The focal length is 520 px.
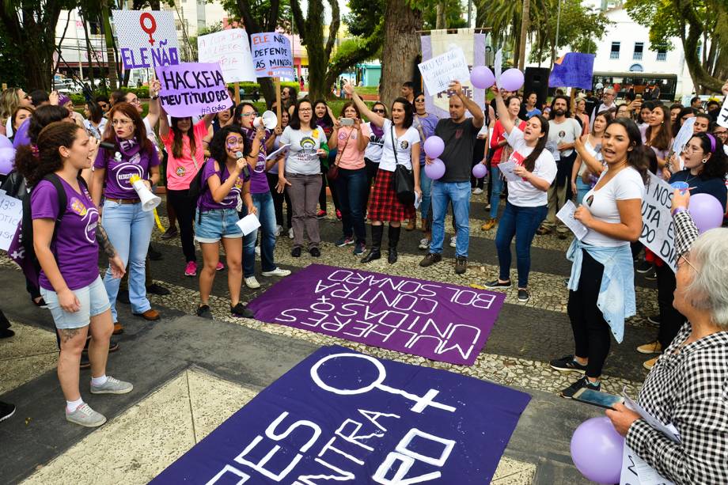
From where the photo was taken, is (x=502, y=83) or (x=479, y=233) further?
(x=479, y=233)

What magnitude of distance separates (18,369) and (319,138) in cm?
384

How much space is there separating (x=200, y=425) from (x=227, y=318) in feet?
5.65

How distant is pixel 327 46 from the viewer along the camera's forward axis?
59.7 feet

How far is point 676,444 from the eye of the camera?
5.16 feet

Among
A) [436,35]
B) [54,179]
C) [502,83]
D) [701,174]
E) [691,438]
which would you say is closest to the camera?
[691,438]

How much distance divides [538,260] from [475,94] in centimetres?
222

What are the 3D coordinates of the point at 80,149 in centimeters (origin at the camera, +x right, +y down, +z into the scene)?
(-164, -54, 304)

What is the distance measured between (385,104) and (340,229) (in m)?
3.89

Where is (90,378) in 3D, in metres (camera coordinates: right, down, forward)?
(-1.98, 0.98, 3.79)

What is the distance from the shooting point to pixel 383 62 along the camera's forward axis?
10305mm

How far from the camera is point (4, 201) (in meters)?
3.24

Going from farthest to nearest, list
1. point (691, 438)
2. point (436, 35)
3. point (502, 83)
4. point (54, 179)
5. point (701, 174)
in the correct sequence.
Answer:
point (436, 35)
point (502, 83)
point (701, 174)
point (54, 179)
point (691, 438)

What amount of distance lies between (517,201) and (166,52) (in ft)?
14.4

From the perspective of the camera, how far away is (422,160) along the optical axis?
691cm

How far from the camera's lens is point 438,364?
4070mm

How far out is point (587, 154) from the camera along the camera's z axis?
4.39 metres

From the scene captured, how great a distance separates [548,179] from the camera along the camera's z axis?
487 cm

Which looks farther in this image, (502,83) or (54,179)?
(502,83)

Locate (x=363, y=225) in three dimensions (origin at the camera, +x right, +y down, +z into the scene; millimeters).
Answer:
(-5, -222, 6676)

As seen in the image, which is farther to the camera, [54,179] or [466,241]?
[466,241]

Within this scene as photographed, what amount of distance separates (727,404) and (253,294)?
462 centimetres

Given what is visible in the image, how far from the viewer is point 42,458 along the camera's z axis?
2.97 m
